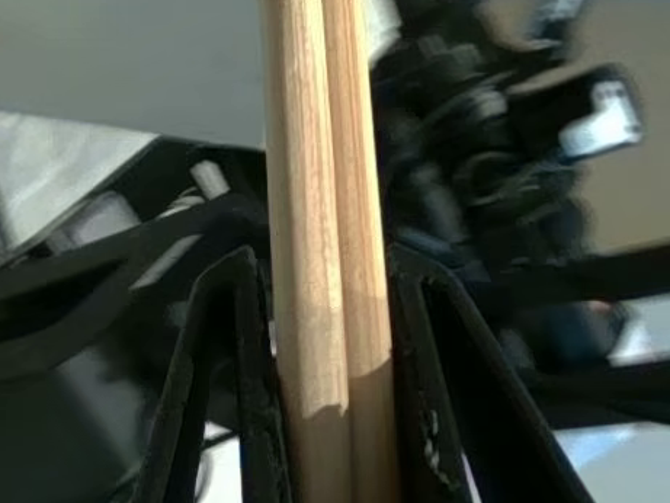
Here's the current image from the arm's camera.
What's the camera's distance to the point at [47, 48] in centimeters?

34.0 centimetres.

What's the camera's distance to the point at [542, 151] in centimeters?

56.8 centimetres.

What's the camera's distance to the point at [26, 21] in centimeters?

34.4 centimetres.

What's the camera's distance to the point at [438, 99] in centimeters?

57.8 centimetres.

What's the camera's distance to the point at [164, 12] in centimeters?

31.8 centimetres.

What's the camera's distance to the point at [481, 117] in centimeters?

57.1 centimetres.

